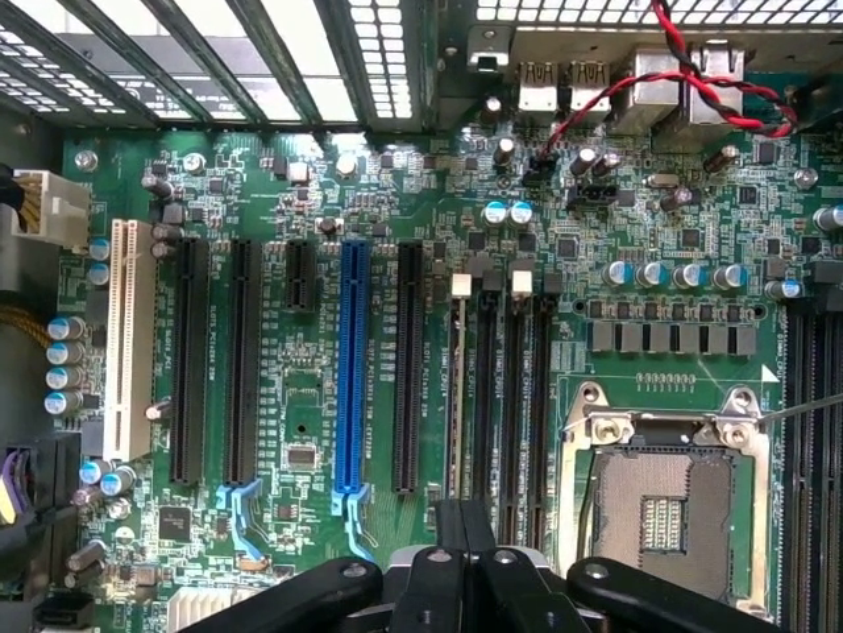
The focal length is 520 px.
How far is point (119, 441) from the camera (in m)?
0.181
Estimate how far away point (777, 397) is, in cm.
19.0
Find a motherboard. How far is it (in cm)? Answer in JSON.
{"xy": [347, 332], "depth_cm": 18.6}
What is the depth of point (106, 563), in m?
0.195
